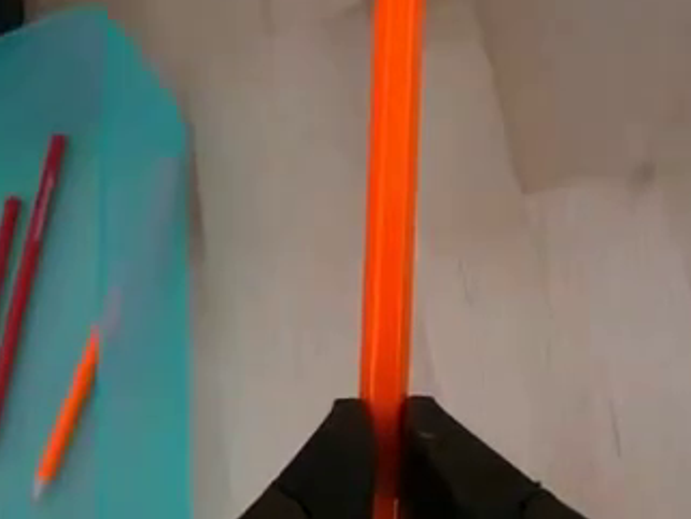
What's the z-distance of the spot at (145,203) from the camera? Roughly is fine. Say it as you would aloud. two hundred ninety millimetres
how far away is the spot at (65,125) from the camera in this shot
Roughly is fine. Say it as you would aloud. three hundred fifty-nine millimetres
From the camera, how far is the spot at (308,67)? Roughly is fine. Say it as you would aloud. three hundred twenty-six millimetres
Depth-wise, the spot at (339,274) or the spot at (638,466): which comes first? the spot at (638,466)
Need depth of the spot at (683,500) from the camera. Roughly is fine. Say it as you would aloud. two hundred twenty-four millimetres
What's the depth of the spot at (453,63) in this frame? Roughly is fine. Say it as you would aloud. three hundred one millimetres
